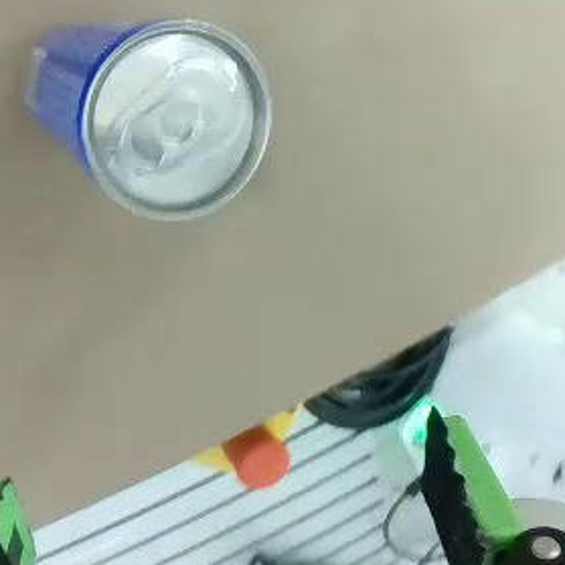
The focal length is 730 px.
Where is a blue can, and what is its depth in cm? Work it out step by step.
Position in the image: (163, 120)
Endpoints: (149, 23), (149, 217)
Size in pixels = 217 - 23 = 194 px
Physical size ≈ 5.1 cm
Depth = focal length · physical size / size in pixels = 730 · 5.1 / 194 = 19.2 cm
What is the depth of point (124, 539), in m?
0.562
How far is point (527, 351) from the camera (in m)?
0.543
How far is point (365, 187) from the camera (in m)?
0.367
